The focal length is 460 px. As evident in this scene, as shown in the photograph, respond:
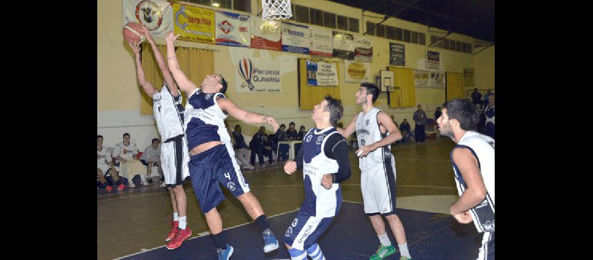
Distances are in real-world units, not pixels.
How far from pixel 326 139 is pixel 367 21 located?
55.4ft

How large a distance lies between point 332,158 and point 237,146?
9.65 m

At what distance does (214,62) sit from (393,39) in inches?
413

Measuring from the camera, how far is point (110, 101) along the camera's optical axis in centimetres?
1146

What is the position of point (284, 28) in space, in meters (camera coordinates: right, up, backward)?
(-0.42, 3.49, -15.77)

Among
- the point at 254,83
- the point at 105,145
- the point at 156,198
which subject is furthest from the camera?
the point at 254,83

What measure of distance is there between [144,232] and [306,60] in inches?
454

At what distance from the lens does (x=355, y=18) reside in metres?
19.0

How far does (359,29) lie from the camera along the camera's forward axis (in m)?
19.2

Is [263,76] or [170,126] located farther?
[263,76]

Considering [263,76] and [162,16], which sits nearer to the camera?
[162,16]

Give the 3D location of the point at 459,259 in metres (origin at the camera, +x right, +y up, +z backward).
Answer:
(1.64, -1.30, -4.64)

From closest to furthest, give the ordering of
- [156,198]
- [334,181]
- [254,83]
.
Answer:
[334,181] → [156,198] → [254,83]

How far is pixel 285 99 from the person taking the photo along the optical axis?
52.6 feet

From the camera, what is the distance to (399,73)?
21.4 metres

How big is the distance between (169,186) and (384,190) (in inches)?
103

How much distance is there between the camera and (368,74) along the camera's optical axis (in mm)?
19766

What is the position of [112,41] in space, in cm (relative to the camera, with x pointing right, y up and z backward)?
(-458, 220, -1146)

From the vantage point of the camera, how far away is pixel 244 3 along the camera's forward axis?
14.6 metres

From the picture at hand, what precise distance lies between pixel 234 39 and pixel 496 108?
12786 mm

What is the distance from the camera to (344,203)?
7.71 meters

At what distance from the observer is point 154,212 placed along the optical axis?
7434mm

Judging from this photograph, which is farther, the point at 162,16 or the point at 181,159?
the point at 162,16
